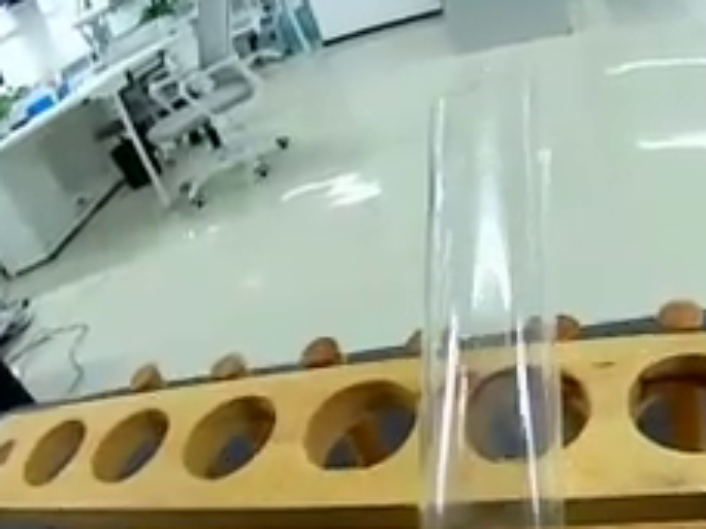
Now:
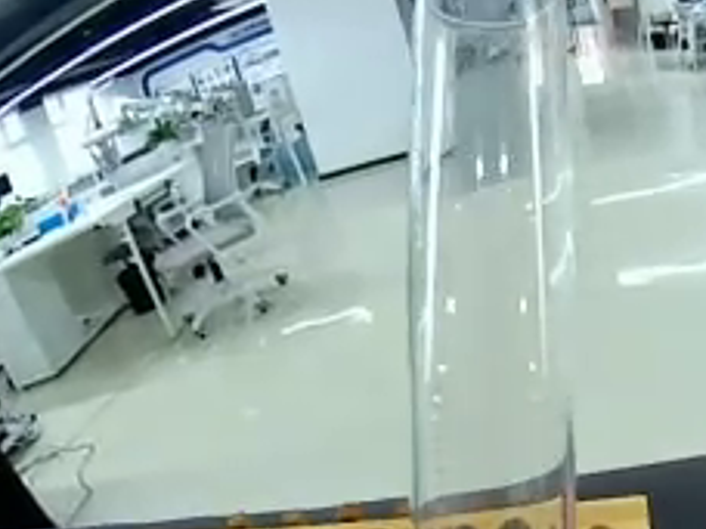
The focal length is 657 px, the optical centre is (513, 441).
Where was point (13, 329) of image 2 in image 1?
[4, 216]
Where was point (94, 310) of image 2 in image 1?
[88, 189]
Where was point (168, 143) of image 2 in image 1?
[164, 19]
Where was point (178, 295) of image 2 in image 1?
[174, 165]
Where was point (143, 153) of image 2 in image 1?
[137, 28]
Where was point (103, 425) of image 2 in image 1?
[96, 303]
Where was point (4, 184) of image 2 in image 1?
out of view
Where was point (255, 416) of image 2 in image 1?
[253, 284]
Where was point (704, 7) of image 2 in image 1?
out of view
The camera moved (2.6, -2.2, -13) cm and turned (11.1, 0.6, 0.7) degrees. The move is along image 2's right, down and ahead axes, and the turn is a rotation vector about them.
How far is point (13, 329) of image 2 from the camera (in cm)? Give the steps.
In image 1: (4, 216)
Lens distortion: too large to triangulate
Depth by eye ~ 280.6 cm
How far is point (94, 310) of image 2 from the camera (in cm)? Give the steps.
In image 1: (88, 189)
Lens distortion: too large to triangulate
Depth by eye ~ 333.5 cm
